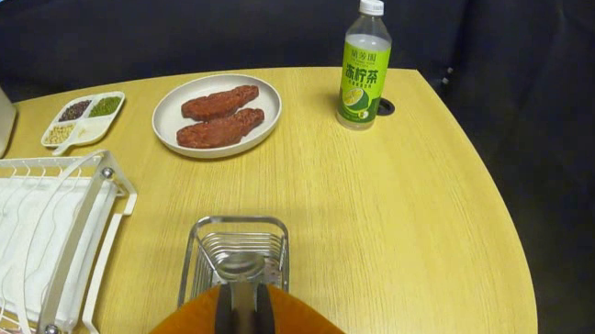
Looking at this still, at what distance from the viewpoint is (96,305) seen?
23.7 cm

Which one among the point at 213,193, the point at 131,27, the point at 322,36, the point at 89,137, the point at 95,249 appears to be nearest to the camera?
the point at 95,249

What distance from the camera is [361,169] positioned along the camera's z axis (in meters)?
0.40

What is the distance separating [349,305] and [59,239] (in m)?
0.35

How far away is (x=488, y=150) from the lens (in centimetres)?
73.2

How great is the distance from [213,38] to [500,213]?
0.66 meters

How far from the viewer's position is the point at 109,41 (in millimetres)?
527

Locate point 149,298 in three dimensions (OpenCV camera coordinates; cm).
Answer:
(-14.7, 15.7, 25.4)

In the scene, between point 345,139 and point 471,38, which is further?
point 471,38

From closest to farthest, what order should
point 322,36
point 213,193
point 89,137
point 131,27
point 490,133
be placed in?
1. point 213,193
2. point 89,137
3. point 131,27
4. point 322,36
5. point 490,133

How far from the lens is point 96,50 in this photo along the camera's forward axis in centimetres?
53.3

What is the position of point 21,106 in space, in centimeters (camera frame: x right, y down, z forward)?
(-69.0, -18.5, 51.0)

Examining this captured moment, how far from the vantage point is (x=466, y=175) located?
39.5 centimetres

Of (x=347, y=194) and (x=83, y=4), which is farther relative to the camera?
(x=83, y=4)

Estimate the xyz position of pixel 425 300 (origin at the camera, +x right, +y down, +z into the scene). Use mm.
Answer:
(142, 158, 269)

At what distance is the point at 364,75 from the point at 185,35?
0.42 metres

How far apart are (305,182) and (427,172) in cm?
17.6

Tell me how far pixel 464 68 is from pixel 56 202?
0.99 m

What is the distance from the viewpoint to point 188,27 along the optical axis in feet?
1.80

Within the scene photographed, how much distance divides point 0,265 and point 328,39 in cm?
78.9

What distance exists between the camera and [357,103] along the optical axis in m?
0.41

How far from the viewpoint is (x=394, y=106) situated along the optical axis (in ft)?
1.65
